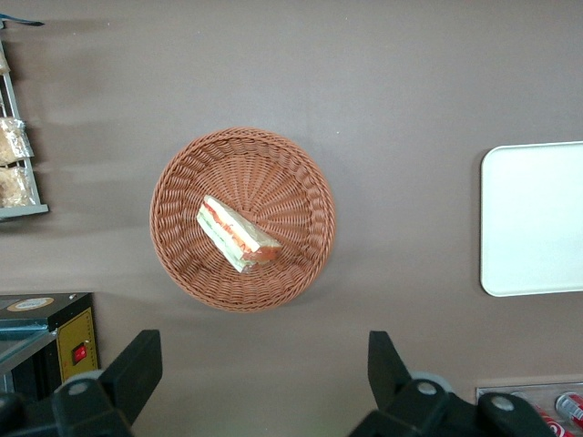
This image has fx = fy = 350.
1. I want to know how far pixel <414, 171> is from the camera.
60.5cm
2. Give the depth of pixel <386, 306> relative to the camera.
63.6cm
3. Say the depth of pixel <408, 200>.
61.1cm
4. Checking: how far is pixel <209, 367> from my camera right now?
64.5cm
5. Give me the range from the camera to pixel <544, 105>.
59.3cm
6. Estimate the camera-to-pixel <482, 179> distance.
60.5cm
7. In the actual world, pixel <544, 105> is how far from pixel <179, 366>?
78.4cm
